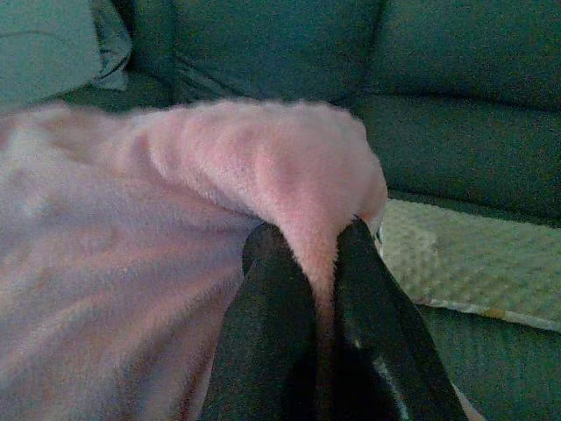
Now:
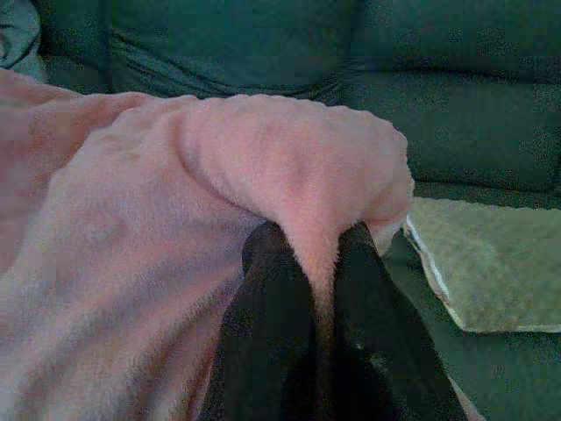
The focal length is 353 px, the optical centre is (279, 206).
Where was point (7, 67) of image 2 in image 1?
[101, 77]
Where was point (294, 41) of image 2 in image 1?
[314, 67]
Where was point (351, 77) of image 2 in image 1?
[365, 99]
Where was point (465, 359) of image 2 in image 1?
hidden
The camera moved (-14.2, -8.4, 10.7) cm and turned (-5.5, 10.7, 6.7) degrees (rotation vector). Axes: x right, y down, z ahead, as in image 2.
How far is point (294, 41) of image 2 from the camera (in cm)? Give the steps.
In image 1: (314, 67)
Lens distortion: small
Corrected for the turn = (314, 67) rotated by (5.5, -10.7, -6.7) degrees = (229, 26)
Parallax in x = 229 − 294 = -65 px
Pixels from centre = 229 − 279 = -50 px
Depth = (focal length × move right − pixels from centre × move ahead) / parallax = (353 × (-14.2) − (-50) × 10.7) / (-65) = (-5012.6 − (-535)) / (-65) = -4477.6 / (-65) = 68.9 cm
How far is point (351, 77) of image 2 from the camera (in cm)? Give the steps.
In image 1: (365, 99)
Lens distortion: small
Corrected for the turn = (365, 99) rotated by (5.5, -10.7, -6.7) degrees = (284, 58)
Parallax in x = 284 − 351 = -67 px
Pixels from centre = 284 − 279 = 5 px
Depth = (focal length × move right − pixels from centre × move ahead) / parallax = (353 × (-14.2) − 5 × 10.7) / (-67) = (-5012.6 − 53.5) / (-67) = -5066.1 / (-67) = 75.6 cm
